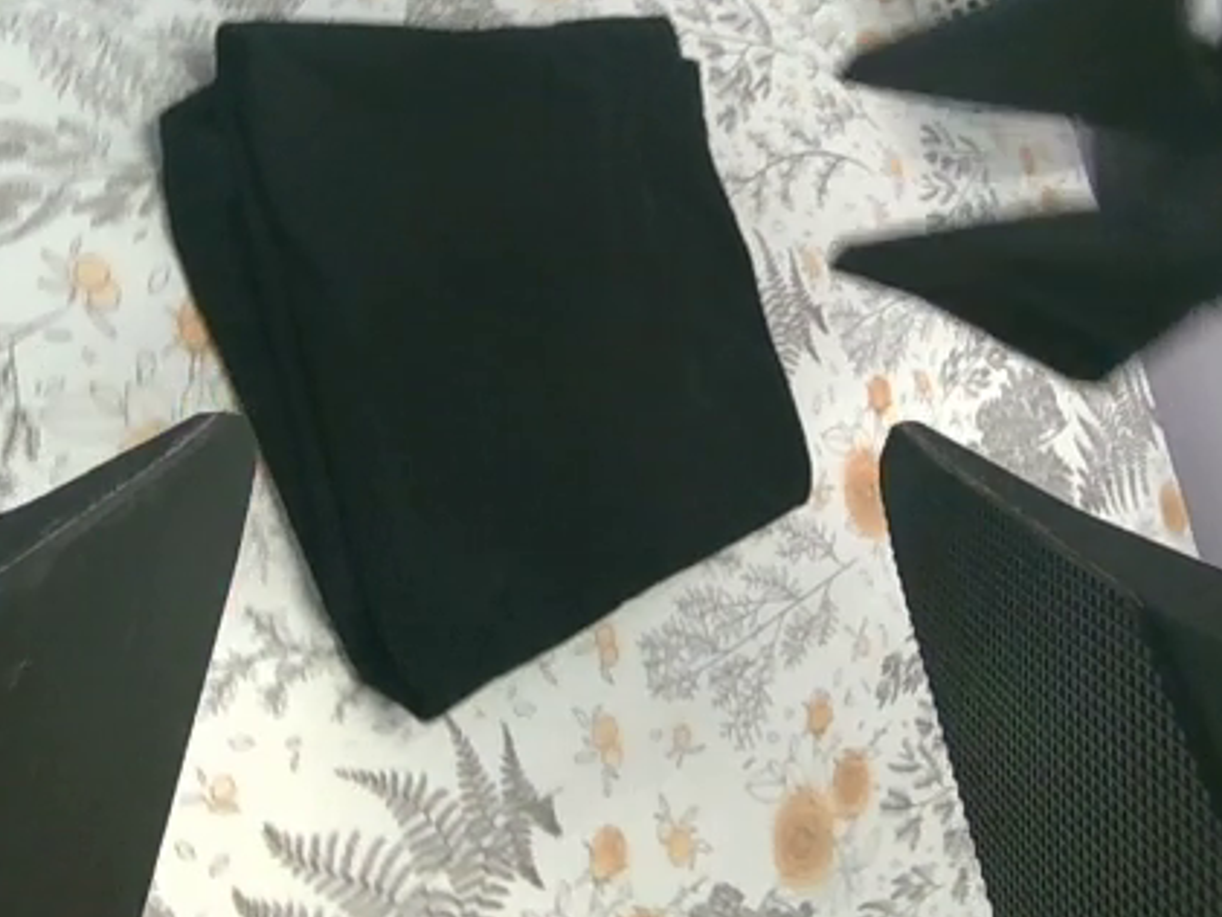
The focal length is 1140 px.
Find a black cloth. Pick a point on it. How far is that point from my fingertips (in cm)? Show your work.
Where the fingertips would meet: at (555, 447), depth ≈ 14.9 cm
Black cloth: at (462, 253), depth ≈ 41.9 cm
Forward = object depth - fingertip depth = 41.9 - 14.9 = 27.0 cm
Right of the fingertips ≈ -3.7 cm
Down from the fingertips ≈ -3.8 cm
Straight-line distance = √(forward² + right² + down²) = √(27.0² + (-3.7)² + (-3.8)²) = 27.5 cm
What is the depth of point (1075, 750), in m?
0.092
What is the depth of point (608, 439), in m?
0.448
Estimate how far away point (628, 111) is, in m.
0.491
